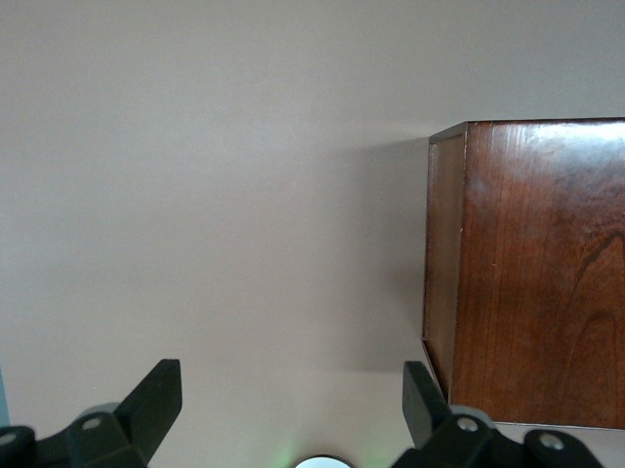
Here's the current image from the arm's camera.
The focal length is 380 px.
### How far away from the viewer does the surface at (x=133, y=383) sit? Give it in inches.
That's 29.0 inches.

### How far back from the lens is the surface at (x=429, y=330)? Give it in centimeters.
Close to 59.1 centimeters.

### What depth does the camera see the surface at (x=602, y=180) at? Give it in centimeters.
That's 38.1 centimeters.

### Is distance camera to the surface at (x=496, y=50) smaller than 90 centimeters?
yes

